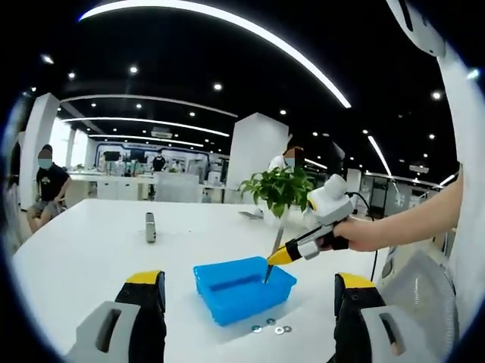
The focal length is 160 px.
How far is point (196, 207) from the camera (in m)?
1.009
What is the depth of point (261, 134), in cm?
306.3
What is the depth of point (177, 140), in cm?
466.8
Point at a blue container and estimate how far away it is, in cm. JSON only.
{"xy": [231, 287], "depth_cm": 29.4}
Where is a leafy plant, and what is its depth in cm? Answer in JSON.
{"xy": [282, 187], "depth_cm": 73.1}
